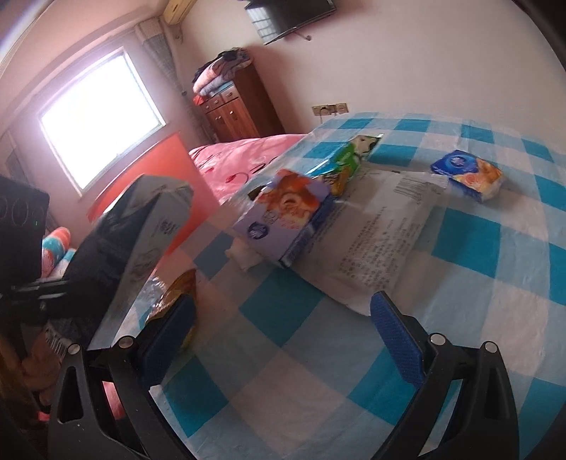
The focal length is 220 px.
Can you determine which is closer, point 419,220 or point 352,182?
point 419,220

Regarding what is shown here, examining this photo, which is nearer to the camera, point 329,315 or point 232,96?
point 329,315

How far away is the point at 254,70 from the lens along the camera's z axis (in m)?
1.611

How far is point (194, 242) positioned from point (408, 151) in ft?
1.020

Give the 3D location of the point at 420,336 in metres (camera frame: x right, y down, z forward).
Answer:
(0.053, 0.040, 0.067)

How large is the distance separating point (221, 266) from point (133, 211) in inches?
5.86

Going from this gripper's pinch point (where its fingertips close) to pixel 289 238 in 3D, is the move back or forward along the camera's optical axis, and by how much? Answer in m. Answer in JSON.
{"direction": "forward", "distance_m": 0.024}

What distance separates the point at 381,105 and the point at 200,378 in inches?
62.47

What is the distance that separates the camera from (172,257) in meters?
0.281

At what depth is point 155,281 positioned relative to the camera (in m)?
0.258

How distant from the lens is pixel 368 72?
103.4cm

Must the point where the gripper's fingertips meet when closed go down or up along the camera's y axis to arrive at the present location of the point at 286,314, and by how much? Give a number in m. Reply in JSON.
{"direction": "down", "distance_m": 0.023}

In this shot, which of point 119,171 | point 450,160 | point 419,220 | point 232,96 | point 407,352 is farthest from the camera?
point 119,171

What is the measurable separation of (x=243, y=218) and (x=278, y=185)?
39 millimetres

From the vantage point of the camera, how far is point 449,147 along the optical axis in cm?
20.6

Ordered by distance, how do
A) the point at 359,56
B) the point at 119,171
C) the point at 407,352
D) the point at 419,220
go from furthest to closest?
the point at 119,171
the point at 359,56
the point at 419,220
the point at 407,352

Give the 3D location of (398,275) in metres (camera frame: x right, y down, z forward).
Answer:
(0.075, 0.028, 0.129)

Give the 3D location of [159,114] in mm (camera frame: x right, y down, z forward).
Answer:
(-1565, -1487, 2085)

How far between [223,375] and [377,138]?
0.281 metres

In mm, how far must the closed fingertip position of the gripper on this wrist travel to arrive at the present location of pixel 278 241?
41

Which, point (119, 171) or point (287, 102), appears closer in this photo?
point (287, 102)

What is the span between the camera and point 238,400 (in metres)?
0.115

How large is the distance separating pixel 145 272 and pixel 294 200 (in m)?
0.117

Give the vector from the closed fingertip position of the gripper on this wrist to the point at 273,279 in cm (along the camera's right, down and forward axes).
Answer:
(-1.1, 0.2, 5.4)

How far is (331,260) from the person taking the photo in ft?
0.504

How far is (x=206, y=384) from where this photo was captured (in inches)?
5.14

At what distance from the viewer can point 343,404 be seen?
3.64 inches
